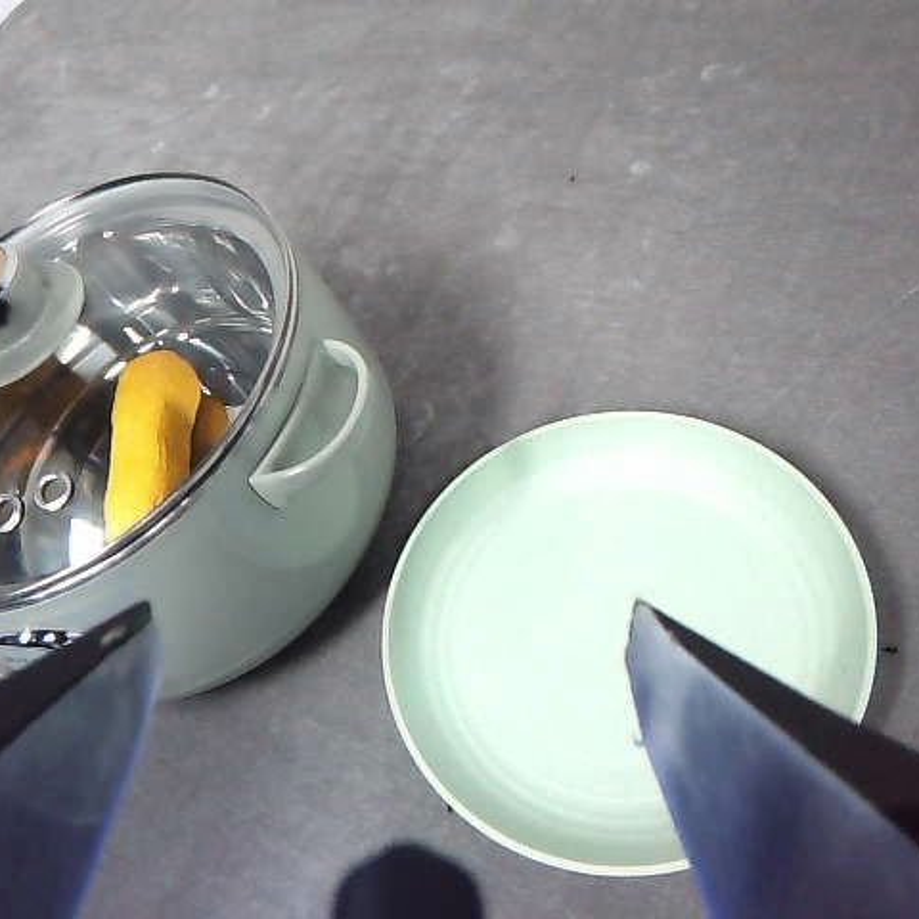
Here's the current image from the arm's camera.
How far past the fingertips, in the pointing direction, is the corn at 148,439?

0.288 meters

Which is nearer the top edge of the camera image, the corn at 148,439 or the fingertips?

the corn at 148,439

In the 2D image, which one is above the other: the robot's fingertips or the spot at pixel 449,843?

the robot's fingertips

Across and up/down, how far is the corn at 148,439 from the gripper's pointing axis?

0.122 meters left / 0.075 meters down

